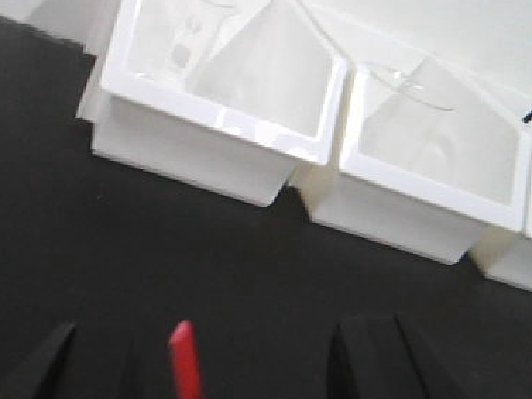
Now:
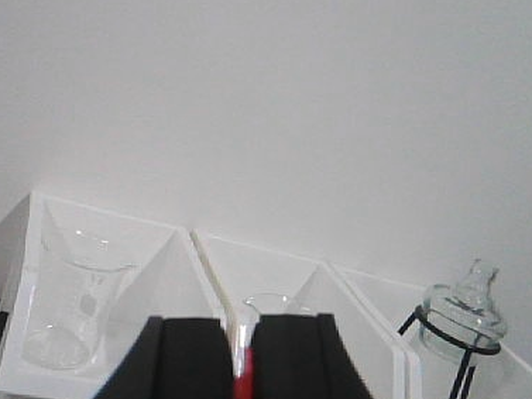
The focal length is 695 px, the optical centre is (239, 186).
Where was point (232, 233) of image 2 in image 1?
[339, 5]
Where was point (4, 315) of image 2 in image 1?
[91, 56]
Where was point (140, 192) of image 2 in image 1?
out of view
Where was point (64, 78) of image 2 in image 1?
out of view
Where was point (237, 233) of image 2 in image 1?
[345, 6]
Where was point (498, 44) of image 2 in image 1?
out of view
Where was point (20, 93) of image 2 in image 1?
out of view
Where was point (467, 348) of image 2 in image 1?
out of view
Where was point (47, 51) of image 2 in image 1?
out of view
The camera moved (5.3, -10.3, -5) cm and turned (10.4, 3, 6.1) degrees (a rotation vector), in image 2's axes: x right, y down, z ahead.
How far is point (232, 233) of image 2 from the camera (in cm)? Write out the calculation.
Same point in image 1: (339, 5)
Lens distortion: small
Corrected for the turn = (339, 5) rotated by (-10.4, -3, -6.1) degrees = (287, 128)
Parallax in y = 128 - 233 = -105 px
Pixels from centre = 128 - 186 = -58 px
Depth = (focal length × move down - pixels from centre × move ahead) / parallax = (695 × (-10.3) - (-58) × (-5)) / (-105) = (-7158.5 - 290) / (-105) = -7448.5 / (-105) = 70.9 cm
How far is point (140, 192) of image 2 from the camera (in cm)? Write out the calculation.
Same point in image 1: out of view, so can't triangulate
Depth ≈ 67.4 cm
